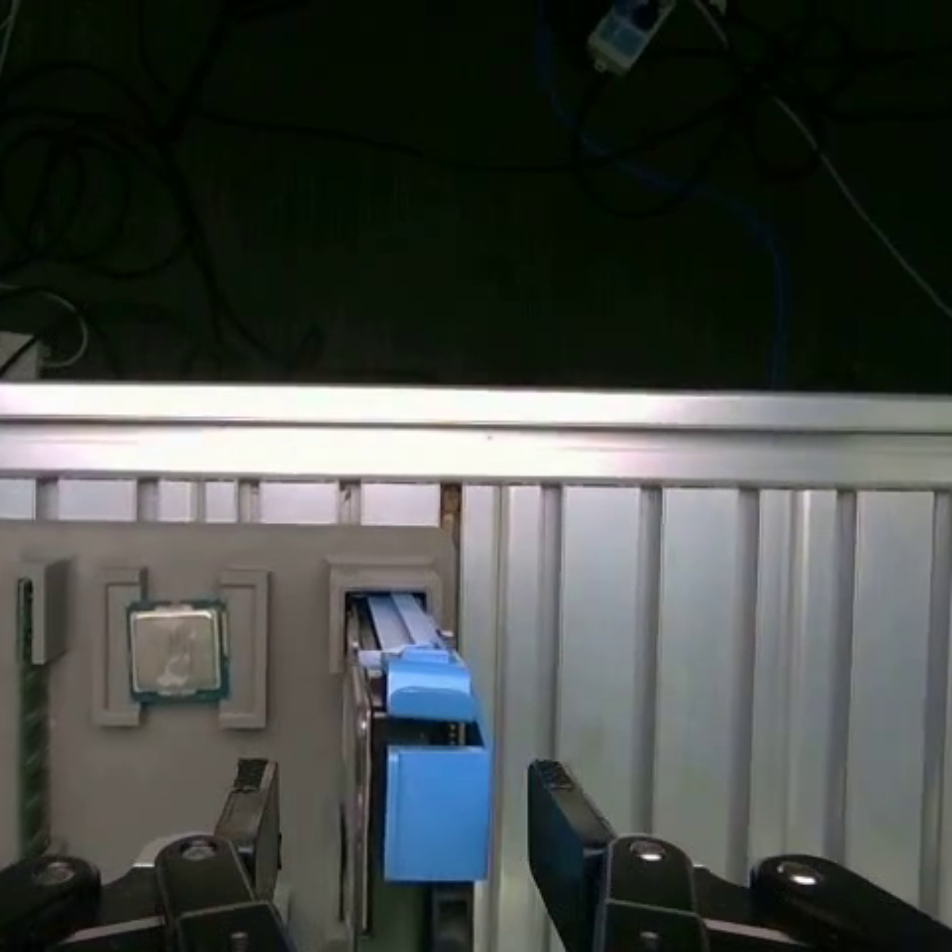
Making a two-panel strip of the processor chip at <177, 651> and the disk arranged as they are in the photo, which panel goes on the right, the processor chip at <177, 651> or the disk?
The disk
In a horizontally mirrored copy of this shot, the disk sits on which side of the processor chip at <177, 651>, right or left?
Left
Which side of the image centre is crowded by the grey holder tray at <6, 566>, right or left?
Left
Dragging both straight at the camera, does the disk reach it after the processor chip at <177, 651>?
No
